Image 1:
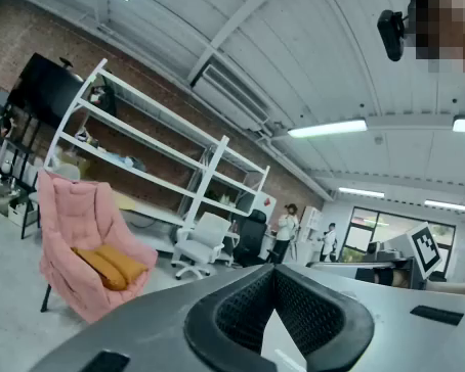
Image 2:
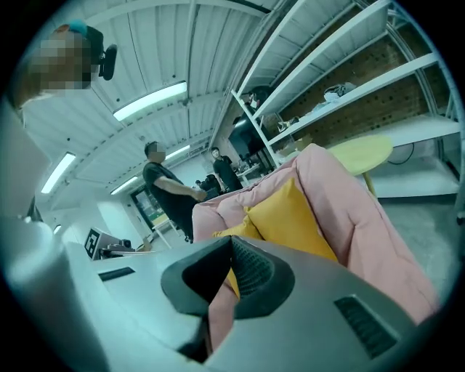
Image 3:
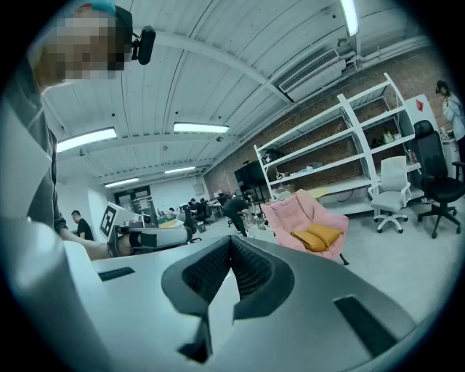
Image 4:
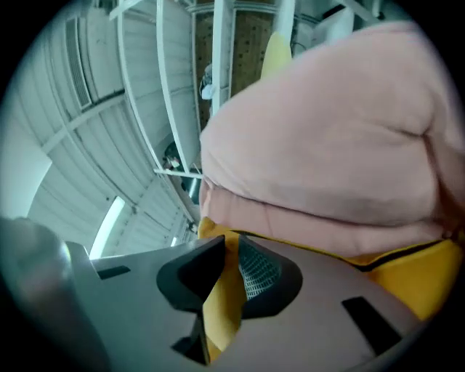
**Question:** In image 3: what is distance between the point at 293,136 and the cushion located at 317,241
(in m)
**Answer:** 2.40

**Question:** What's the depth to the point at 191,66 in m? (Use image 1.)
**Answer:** 2.39

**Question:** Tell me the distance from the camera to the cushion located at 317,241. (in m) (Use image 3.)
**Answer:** 0.74

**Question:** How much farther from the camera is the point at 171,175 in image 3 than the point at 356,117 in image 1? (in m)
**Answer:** 3.59

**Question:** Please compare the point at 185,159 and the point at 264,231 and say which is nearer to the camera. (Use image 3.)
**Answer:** point at 264,231

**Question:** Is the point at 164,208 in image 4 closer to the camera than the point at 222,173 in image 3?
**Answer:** Yep

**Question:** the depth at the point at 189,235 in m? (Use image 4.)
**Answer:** 4.64

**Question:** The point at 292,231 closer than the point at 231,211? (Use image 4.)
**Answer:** Yep

